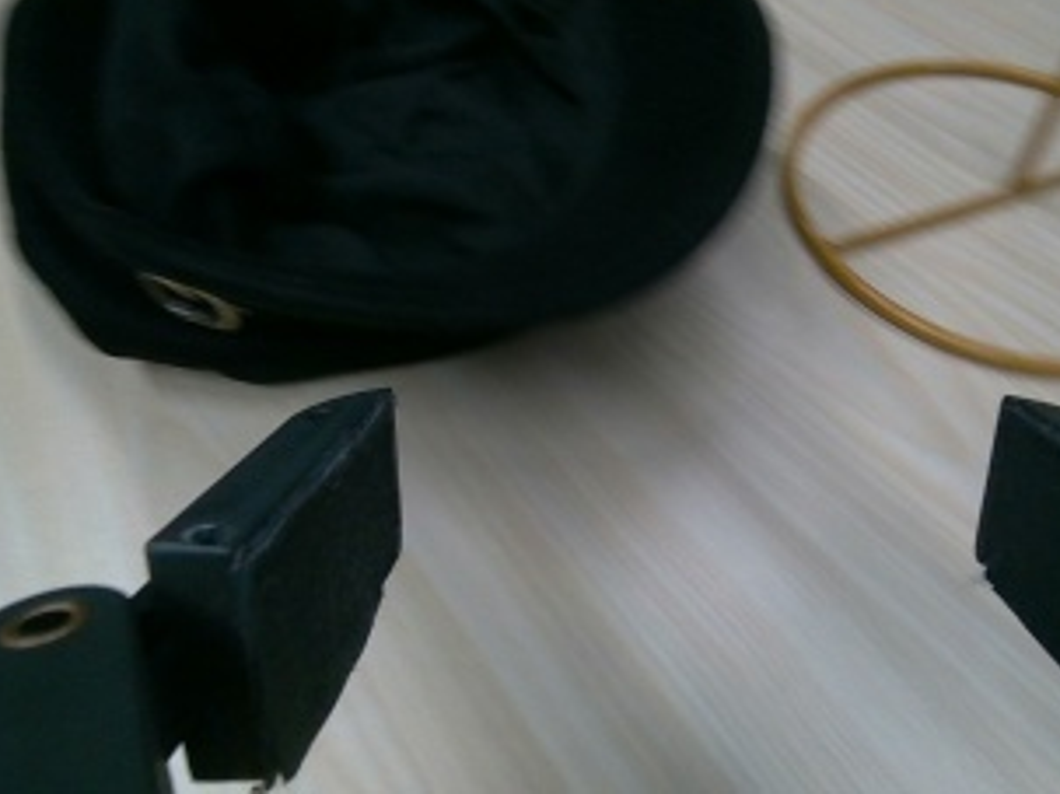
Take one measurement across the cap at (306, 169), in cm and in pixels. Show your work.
Real size ≈ 20.2 cm
Opposite edges: (5, 169), (750, 169)
Size in pixels = 750 - 5 = 745 px
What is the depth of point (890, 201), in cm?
27.0
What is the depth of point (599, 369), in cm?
22.5
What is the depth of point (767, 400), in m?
0.22
